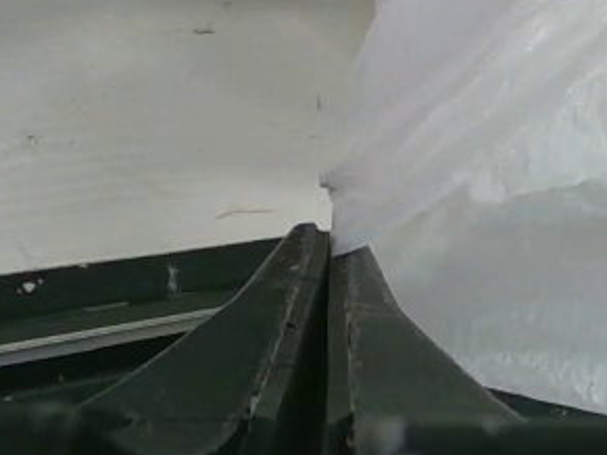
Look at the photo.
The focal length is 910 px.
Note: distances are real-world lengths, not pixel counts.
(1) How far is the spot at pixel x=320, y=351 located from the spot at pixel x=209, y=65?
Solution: Approximately 12.2 cm.
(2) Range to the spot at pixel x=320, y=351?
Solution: Approximately 11.6 cm.
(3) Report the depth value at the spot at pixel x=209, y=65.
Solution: Approximately 22.1 cm.
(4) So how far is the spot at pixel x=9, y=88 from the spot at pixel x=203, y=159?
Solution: Approximately 5.2 cm.
